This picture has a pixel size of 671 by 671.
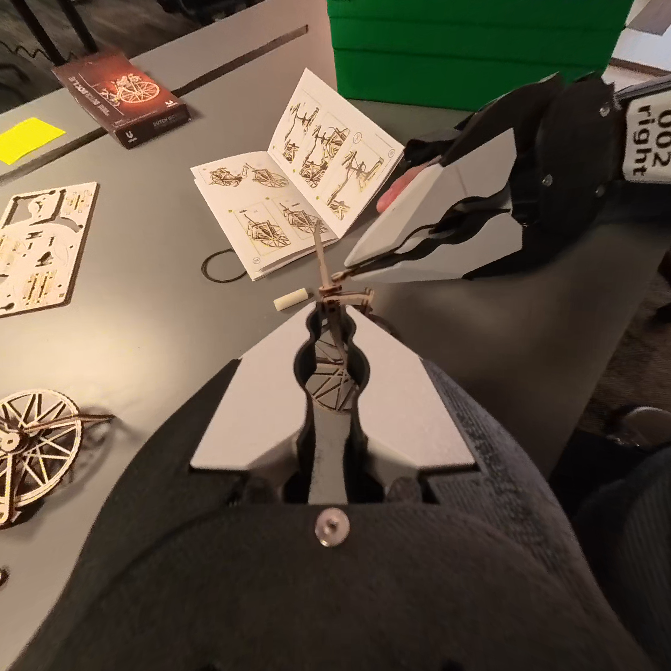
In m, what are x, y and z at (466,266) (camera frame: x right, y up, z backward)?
(0.074, 0.039, -0.158)

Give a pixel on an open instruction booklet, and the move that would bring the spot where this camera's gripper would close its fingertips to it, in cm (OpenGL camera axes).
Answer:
(297, 181), offset (-4.0, 14.6, -14.3)

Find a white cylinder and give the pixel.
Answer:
(290, 298)

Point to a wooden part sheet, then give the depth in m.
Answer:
(40, 247), 0.272 m

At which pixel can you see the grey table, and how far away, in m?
(145,326), 0.229 m

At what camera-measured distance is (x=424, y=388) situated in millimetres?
85

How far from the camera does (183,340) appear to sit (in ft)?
0.73

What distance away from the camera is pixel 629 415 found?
790 millimetres

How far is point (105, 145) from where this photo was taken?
351 millimetres

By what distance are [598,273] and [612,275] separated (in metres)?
0.01

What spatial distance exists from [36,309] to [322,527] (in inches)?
12.64

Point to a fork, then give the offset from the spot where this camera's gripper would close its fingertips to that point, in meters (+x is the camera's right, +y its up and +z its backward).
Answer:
[331,294], offset (-0.002, 0.006, 0.006)

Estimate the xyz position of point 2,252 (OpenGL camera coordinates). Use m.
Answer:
(-0.320, 0.080, -0.271)

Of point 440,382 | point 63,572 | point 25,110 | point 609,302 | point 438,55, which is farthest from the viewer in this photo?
point 25,110

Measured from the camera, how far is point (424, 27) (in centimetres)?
28.9

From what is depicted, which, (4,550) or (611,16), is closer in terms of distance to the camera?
(4,550)

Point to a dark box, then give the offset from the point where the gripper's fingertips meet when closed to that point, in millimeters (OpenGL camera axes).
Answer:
[123,98], offset (-272, 289, -209)

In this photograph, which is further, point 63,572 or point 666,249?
point 666,249

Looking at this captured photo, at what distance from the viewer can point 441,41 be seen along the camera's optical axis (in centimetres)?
29.5

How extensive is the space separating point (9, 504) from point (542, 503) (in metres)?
0.26

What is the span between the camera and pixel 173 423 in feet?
0.24

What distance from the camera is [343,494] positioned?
0.557 ft

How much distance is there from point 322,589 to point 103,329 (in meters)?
0.27
